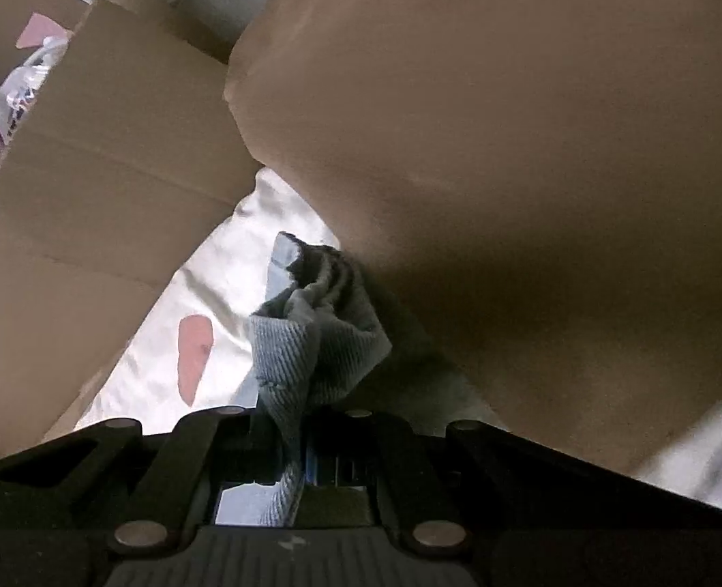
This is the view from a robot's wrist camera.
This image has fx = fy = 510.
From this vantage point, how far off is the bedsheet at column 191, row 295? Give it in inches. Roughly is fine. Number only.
16
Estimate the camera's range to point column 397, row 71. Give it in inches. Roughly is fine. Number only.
7
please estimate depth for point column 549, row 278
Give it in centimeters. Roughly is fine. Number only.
15
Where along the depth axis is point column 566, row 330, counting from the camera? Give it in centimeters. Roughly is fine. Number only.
15
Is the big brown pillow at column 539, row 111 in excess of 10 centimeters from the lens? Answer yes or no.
Yes.
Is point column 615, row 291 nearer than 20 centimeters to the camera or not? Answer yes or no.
Yes.
